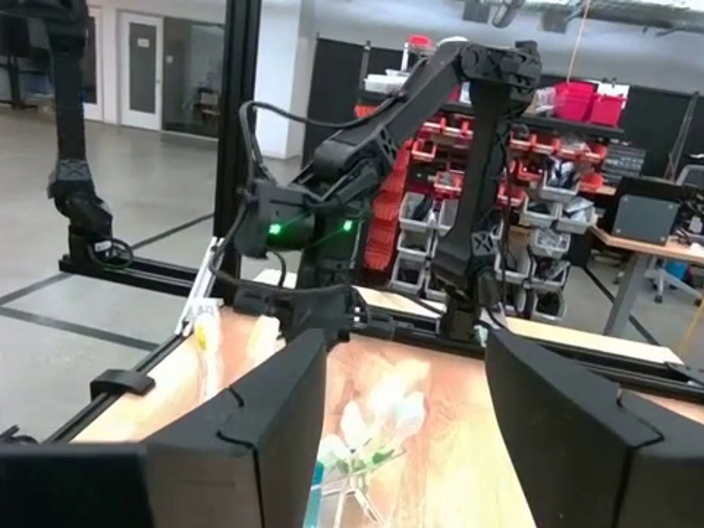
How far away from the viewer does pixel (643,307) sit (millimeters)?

3536 millimeters.

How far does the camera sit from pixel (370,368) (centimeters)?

61.6 centimeters.

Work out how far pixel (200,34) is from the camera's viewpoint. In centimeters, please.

473.2 centimeters.

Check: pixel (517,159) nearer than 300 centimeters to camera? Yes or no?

Yes.

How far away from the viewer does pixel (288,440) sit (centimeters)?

7.2 centimeters.

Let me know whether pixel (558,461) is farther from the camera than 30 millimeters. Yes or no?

Yes.

